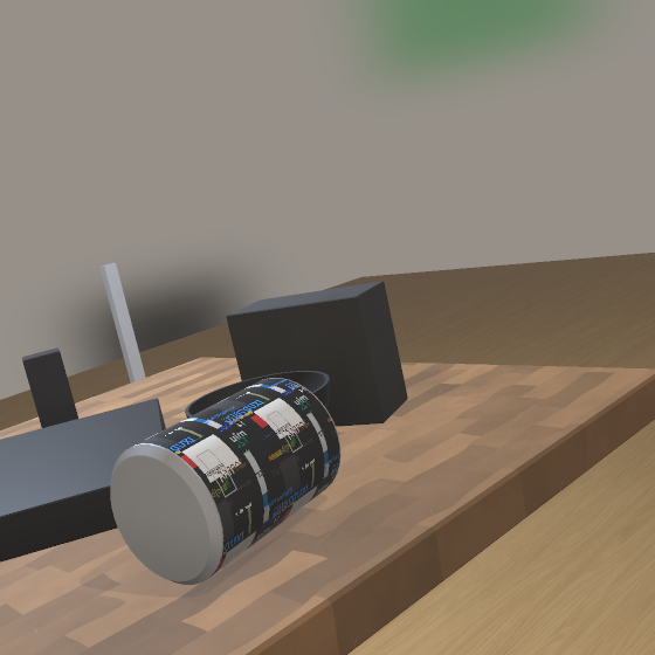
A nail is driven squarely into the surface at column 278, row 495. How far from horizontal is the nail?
12 deg.
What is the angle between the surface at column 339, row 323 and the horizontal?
90 deg.
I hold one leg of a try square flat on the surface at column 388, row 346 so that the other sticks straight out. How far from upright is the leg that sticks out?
90 deg.
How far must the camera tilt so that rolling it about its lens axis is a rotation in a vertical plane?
10 deg.
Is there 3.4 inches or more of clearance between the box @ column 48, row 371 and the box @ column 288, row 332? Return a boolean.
True
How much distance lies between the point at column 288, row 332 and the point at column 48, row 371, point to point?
9.3 inches.
